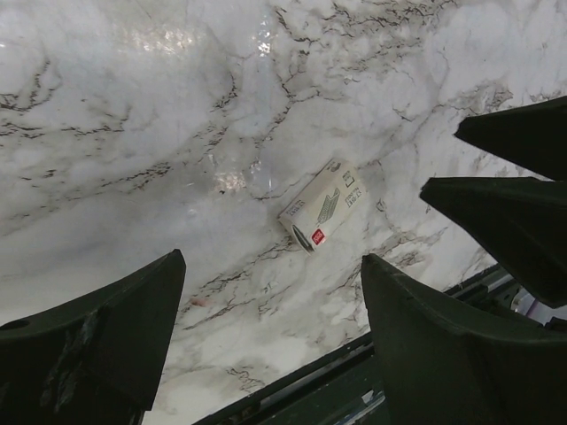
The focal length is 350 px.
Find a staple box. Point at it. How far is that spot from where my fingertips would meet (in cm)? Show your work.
Where the fingertips would meet: at (271, 260), depth ≈ 14.9 cm
Staple box: at (324, 205), depth ≈ 21.7 cm
Ahead = object depth - fingertip depth = 21.7 - 14.9 = 6.8 cm
Right of the fingertips ≈ 3.1 cm
Down from the fingertips ≈ -2.6 cm
Distance = √(ahead² + right² + down²) = √(6.8² + 3.1² + (-2.6)²) = 7.9 cm
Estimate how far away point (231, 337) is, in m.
0.225
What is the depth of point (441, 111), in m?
0.283
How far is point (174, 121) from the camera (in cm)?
16.4
